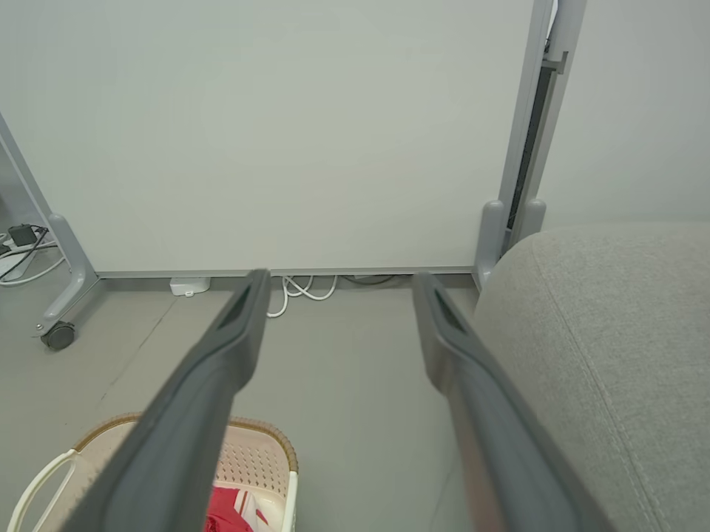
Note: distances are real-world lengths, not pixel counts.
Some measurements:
Q: how far apart pixel (395, 470) and pixel (652, 130)
A rough figure will do. Tell me briefly.
A: The real-world distance between pixel (395, 470) and pixel (652, 130) is approximately 720mm.
Q: How far away does pixel (395, 470) sit from the point where this was shot? A rough figure will do. Tell me briefly.
A: In this image, the depth of pixel (395, 470) is roughly 552mm.
Q: is pixel (597, 108) nearer to camera compared to pixel (265, 255)
A: Yes.
